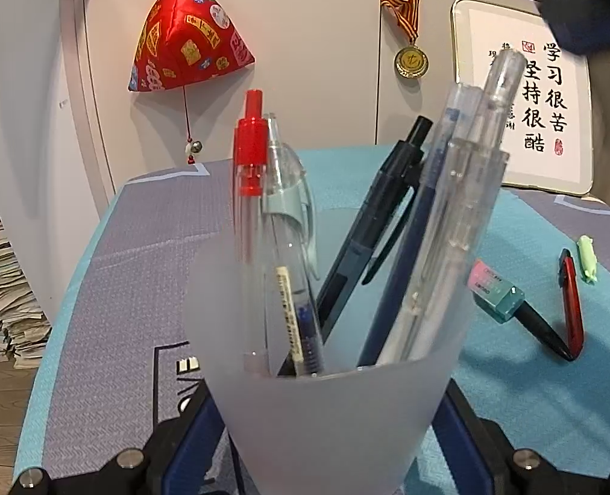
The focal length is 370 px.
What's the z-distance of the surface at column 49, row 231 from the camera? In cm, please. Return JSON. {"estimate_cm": 59.3}
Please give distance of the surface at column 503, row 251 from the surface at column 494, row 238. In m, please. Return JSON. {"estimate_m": 0.018}
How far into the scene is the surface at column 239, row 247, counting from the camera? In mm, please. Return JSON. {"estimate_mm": 106}
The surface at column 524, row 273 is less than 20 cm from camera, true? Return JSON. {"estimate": false}
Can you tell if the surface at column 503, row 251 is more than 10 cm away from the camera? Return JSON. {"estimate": true}
